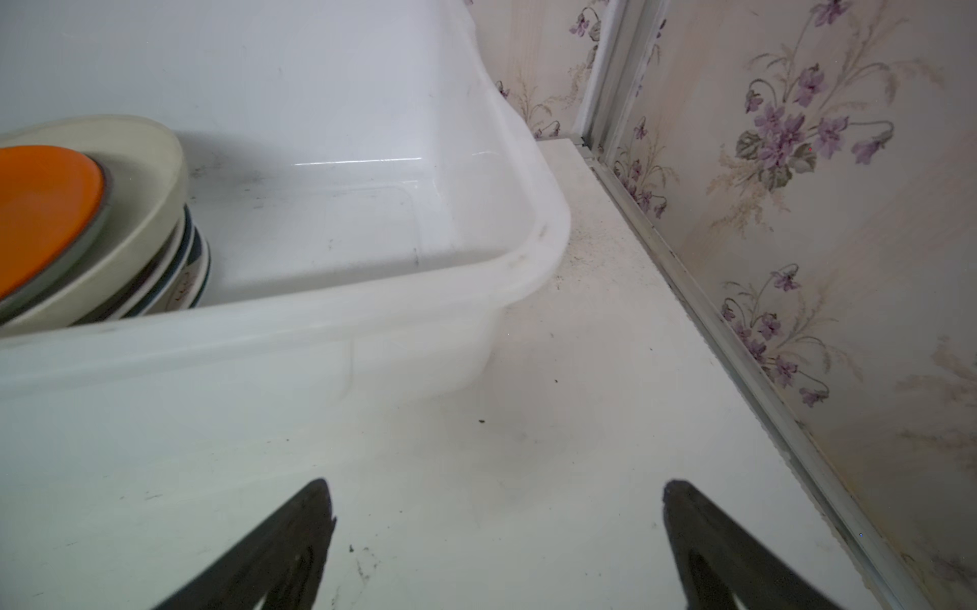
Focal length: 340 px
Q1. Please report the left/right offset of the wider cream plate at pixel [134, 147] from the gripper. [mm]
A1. 259 millimetres to the left

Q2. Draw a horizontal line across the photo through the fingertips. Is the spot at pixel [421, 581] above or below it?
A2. below

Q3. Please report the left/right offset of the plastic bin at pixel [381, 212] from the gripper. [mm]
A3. 105 millimetres to the left

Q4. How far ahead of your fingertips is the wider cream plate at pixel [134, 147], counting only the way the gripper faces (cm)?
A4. ~21.0 centimetres

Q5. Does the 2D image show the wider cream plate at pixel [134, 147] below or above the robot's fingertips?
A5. above

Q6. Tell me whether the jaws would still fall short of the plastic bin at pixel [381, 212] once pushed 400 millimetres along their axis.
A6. no

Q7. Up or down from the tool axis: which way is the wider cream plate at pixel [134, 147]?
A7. up

